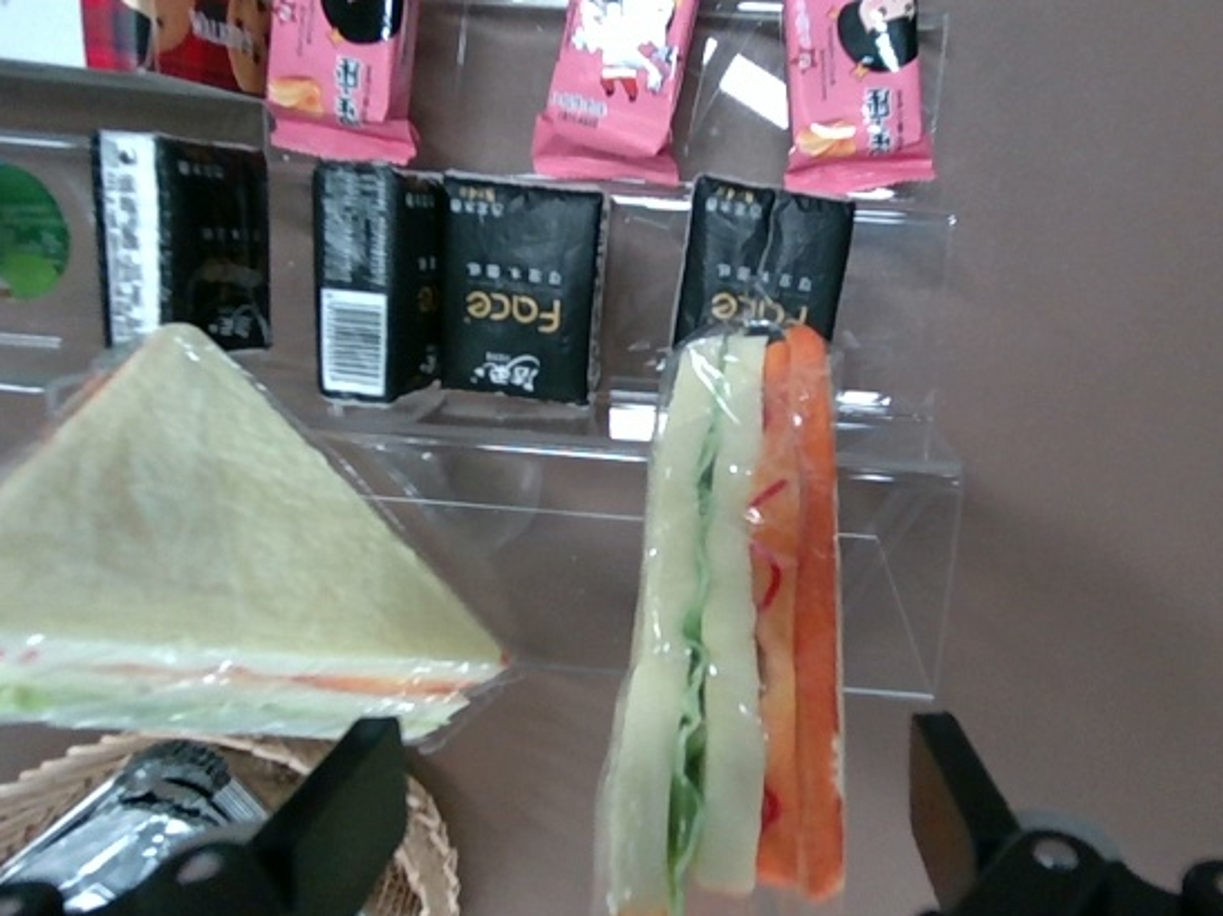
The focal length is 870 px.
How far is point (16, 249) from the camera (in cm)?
30.2
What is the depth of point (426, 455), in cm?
42.3
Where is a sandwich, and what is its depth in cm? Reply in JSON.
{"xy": [200, 581], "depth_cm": 21.0}
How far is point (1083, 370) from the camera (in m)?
0.407
